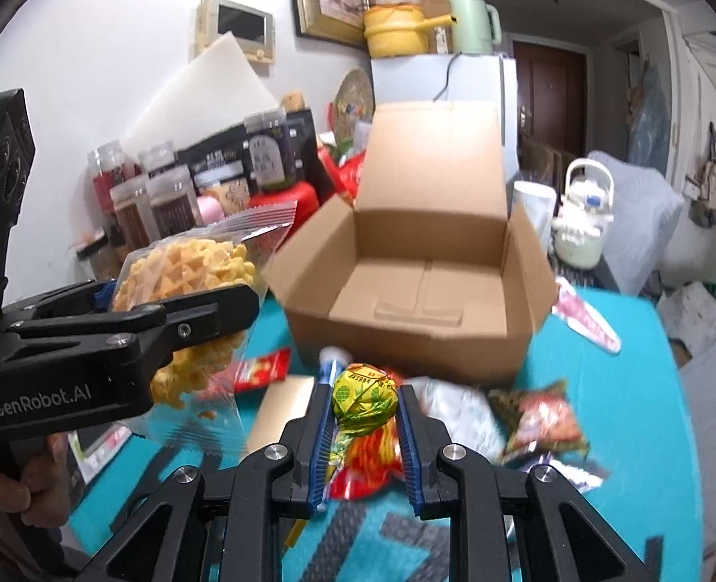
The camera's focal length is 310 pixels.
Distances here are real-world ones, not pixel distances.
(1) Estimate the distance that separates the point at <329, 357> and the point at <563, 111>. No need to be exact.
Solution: 391 cm.
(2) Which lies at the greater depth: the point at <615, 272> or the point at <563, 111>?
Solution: The point at <563, 111>.
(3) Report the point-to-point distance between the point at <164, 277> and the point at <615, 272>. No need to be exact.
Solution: 73 cm.
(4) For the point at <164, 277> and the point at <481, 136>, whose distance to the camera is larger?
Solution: The point at <481, 136>.
